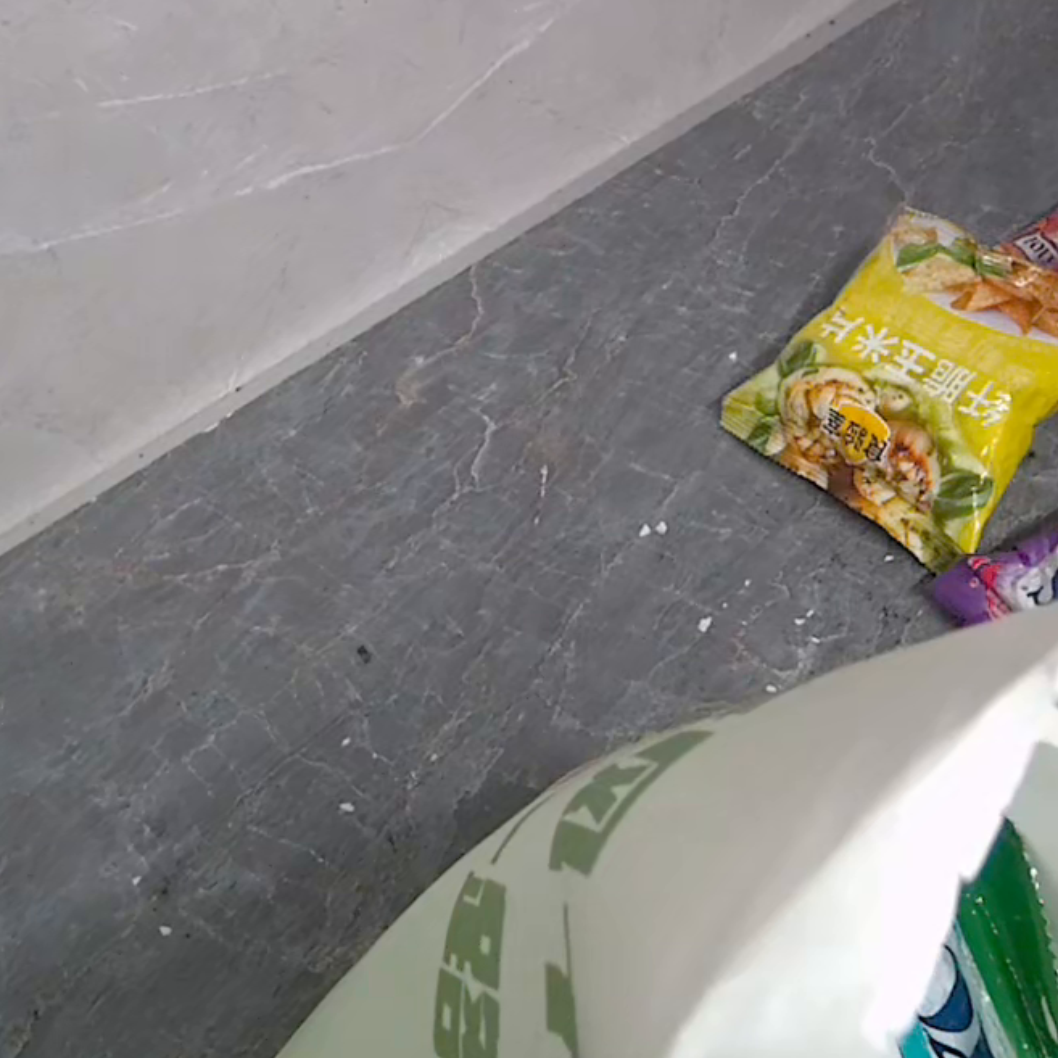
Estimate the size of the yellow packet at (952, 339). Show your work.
Actual size ≈ 13.4 cm
Endpoints: (835, 493), (1018, 254)
Size in pixels = sqrt((1018 - 835)^2 + (493 - 254)^2) = 301 px
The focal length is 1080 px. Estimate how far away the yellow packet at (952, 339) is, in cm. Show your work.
Distance from the camera = focal length * actual size / size in pixels = 1080 * 13.4 / 301 = 48.1 cm
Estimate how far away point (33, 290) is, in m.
0.496
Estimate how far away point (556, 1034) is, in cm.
10.1
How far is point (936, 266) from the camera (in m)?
0.479
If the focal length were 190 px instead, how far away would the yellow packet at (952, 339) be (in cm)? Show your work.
Distance from the camera = focal length * actual size / size in pixels = 190 * 13.4 / 301 = 8.5 cm
